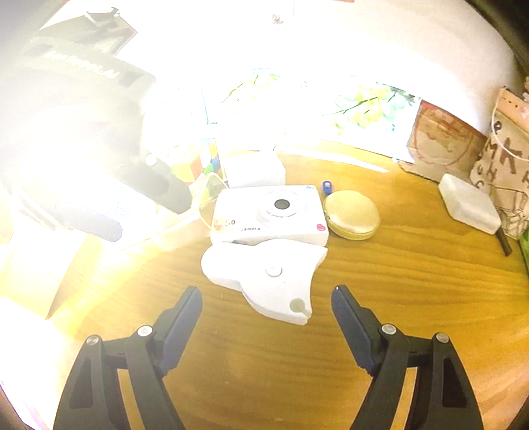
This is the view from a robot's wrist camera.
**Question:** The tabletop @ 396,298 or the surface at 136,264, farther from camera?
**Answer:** the surface at 136,264

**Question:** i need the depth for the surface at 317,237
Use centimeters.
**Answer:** 15 cm

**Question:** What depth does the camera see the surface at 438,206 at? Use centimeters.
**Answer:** 19 cm

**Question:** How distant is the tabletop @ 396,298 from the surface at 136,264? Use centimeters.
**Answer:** 22 cm

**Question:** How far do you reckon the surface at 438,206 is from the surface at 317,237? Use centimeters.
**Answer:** 19 cm

